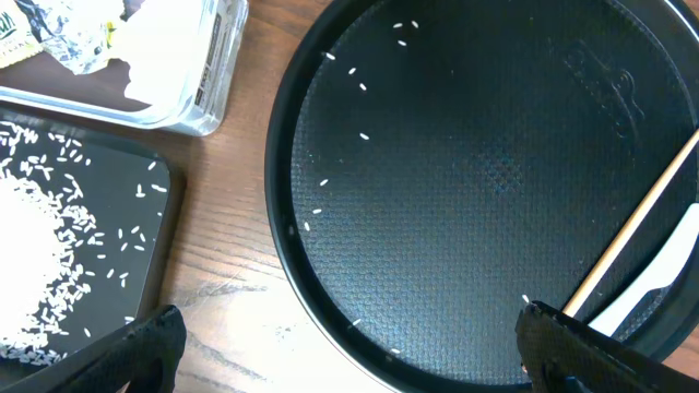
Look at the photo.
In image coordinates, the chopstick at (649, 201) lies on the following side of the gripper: right.
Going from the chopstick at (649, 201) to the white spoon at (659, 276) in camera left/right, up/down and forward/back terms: 0.5 cm right, 5.9 cm down and 0.3 cm back.
